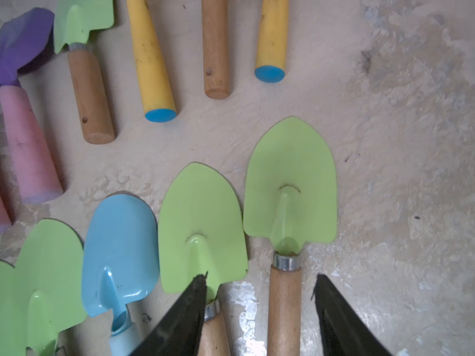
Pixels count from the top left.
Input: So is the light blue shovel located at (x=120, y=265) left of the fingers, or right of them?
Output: Relative to the gripper, the light blue shovel located at (x=120, y=265) is on the left.
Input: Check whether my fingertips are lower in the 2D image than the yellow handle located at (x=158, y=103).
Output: Yes.
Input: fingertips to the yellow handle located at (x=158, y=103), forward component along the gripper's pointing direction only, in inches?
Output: Moving straight along its axis, the tool tip reaches the level of the yellow handle located at (x=158, y=103) after 4 in.
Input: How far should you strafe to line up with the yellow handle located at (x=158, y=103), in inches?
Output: Lining my fingers up with the yellow handle located at (x=158, y=103) takes a sideways move of 3 in left.
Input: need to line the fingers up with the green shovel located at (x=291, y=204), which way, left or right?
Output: With respect to the fingers, the green shovel located at (x=291, y=204) is located on the right.
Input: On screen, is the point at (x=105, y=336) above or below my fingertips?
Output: The point at (x=105, y=336) appears below the fingertips in the image.
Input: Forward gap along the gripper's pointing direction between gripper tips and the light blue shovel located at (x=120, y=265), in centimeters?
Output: Along the tool axis, the light blue shovel located at (x=120, y=265) sits beyond the tool tip by 5 cm.
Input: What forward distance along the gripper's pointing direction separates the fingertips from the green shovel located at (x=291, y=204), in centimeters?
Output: Measured along the approach axis, the fingertips are short of the green shovel located at (x=291, y=204) by 6 cm.
